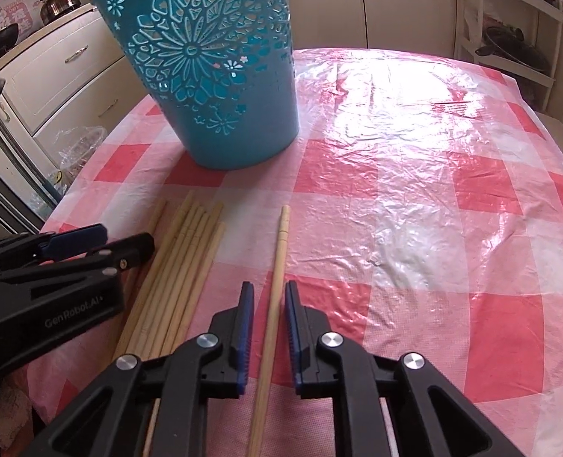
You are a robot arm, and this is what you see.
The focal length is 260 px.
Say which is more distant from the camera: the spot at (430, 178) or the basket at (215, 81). the spot at (430, 178)
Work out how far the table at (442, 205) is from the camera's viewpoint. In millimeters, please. 143 mm
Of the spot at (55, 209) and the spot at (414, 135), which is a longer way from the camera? the spot at (55, 209)
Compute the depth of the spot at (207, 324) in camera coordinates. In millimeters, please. 128 mm
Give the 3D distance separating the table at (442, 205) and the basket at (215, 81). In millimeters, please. 156 mm
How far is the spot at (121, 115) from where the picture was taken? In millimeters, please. 1054 mm
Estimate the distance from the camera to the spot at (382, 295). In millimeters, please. 121 mm
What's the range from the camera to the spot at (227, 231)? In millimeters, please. 162 mm
